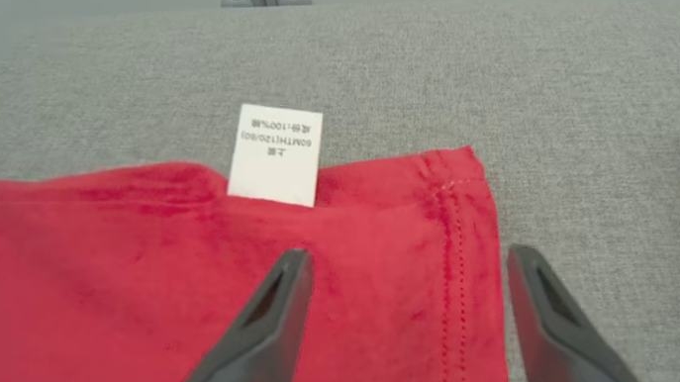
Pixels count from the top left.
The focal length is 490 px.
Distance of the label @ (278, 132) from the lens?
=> The label @ (278, 132) has a depth from the camera of 6.1 inches.
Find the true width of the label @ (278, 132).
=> The label @ (278, 132) has a width of 1.0 inches.
